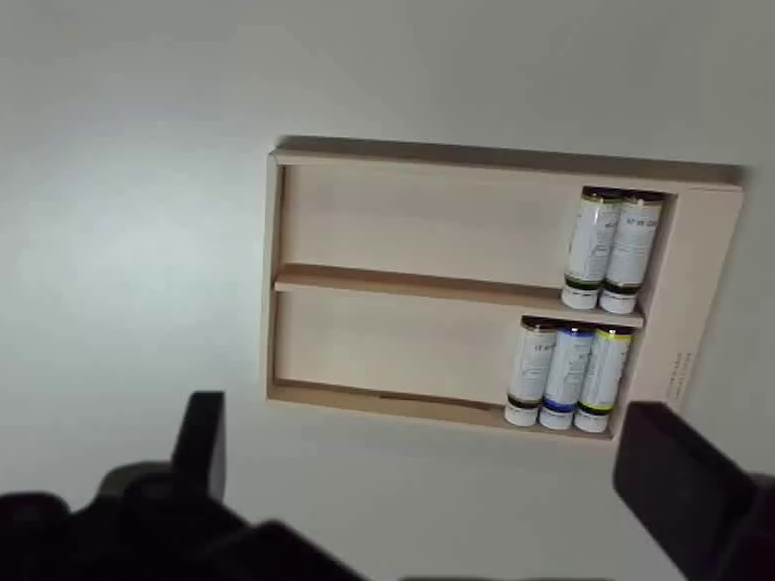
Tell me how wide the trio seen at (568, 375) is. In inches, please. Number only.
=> 2.8
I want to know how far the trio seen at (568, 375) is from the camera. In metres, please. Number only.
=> 0.502
